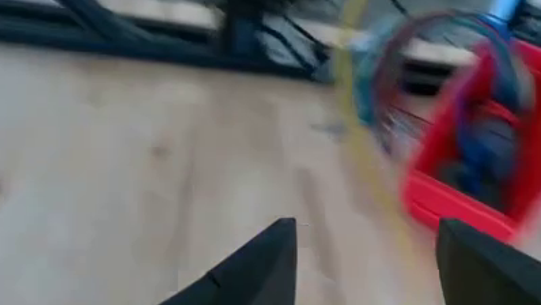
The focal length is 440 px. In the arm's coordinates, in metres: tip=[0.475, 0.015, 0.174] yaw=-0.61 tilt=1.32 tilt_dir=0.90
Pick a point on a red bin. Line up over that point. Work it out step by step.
Red bin: pixel (434, 202)
Spot straight below the gripper: below the picture
Gap right in the picture ≈ 0.109 m
Gap up in the picture ≈ 0.200 m
Picture right, in the arm's axes = (cos(yaw), sin(yaw)) = (cos(-0.61), sin(-0.61)) = (0.820, -0.573)
Picture up, in the arm's axes = (-sin(yaw), cos(yaw)) = (0.573, 0.820)
Move = gap right × picture right + gap up × picture up = 0.109 × (0.820, -0.573) + 0.200 × (0.573, 0.820) = (0.204, 0.102) m
Target = tip + move = (0.475, 0.015) + (0.204, 0.102) = (0.679, 0.117) m
Distance to move = √(0.204² + 0.102²) = 0.228 m
Lined up to begin with (within 0.02 m)? 0.228 ≥ 0.02, so no
